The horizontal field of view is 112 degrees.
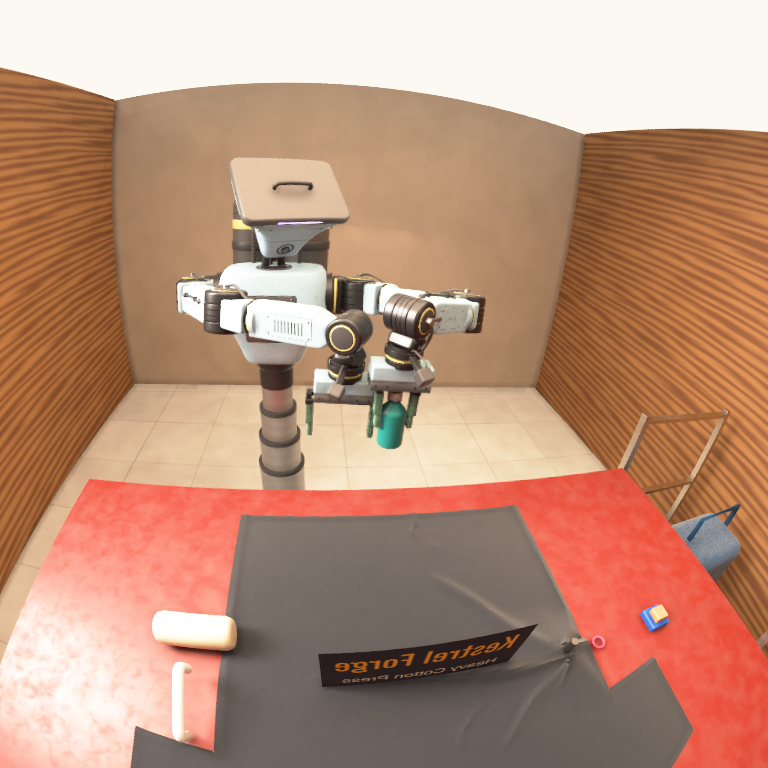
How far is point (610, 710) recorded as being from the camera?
485mm

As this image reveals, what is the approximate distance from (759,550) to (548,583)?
4.807 feet

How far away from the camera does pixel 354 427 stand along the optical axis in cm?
267.0

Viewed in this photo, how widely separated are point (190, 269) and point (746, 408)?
352.4 cm

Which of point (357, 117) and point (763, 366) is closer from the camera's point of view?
point (763, 366)

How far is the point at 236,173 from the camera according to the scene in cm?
77.3

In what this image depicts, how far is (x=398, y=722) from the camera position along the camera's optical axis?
0.50 metres

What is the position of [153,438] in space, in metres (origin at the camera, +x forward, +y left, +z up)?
(2.293, 1.535, -0.363)

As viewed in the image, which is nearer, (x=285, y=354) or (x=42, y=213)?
(x=285, y=354)

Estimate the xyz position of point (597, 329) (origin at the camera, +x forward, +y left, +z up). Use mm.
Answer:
(2552, -1552, 396)

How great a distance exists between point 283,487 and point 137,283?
224.8 centimetres

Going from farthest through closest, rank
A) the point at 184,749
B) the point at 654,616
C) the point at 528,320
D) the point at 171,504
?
the point at 528,320 → the point at 171,504 → the point at 654,616 → the point at 184,749

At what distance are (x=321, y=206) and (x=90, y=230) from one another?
86.31 inches

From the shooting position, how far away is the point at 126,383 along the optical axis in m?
2.72

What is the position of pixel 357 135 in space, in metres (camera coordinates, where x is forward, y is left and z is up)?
(2.295, 0.180, 1.684)

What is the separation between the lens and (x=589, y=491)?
1.09 metres

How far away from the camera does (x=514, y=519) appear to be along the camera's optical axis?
0.98 meters

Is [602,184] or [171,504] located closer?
[171,504]

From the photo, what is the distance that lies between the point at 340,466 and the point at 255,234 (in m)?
1.57

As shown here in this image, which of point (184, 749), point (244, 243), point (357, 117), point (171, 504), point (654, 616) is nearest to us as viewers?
point (184, 749)

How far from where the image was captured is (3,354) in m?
1.27

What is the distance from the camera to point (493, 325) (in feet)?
10.22

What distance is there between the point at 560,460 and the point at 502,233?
1725mm
